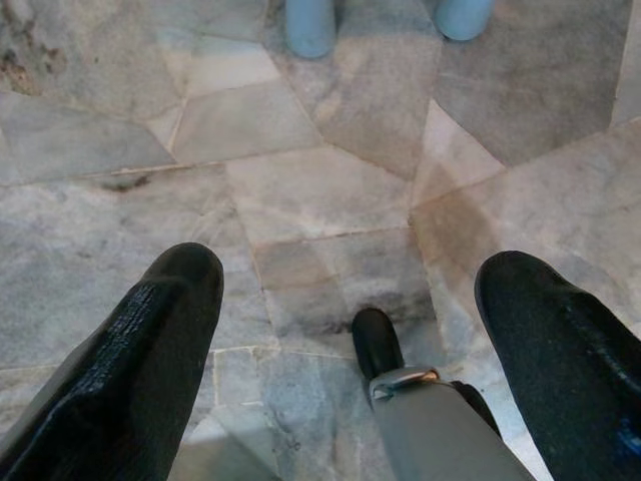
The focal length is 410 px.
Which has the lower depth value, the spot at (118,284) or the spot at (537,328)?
The spot at (537,328), by the look of it.

